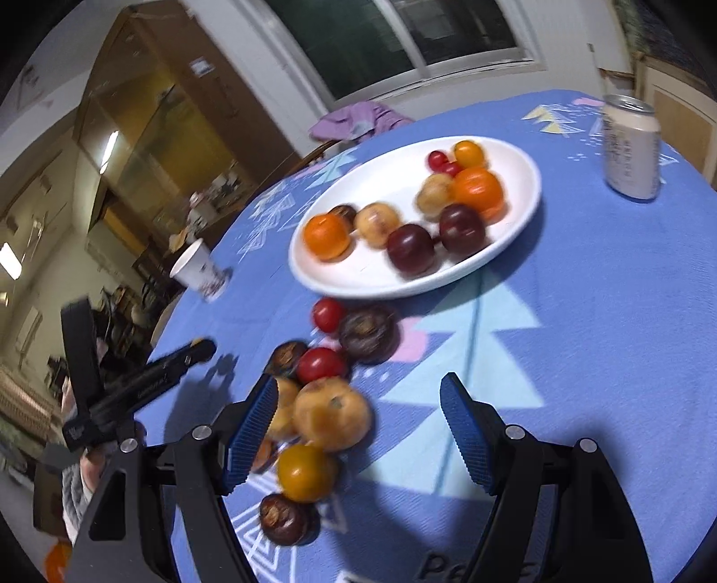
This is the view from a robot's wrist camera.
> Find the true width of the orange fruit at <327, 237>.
0.043 m
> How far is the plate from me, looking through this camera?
0.328 m
